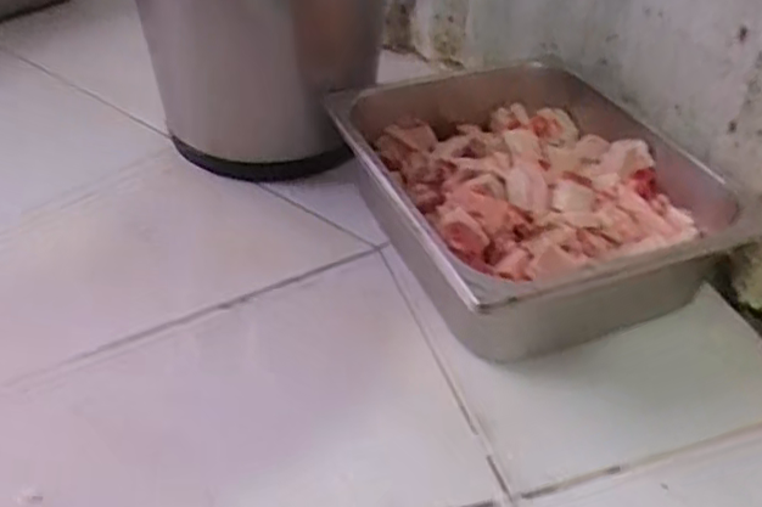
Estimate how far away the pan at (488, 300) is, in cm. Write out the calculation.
Endpoints: (368, 208), (759, 208)
Physical size ≈ 35.3 cm
Apparent size = 759 - 368 = 391 px
Focal length ≈ 750 px
Depth = focal length × physical size / apparent size = 750 × 35.3 / 391 = 67.7 cm
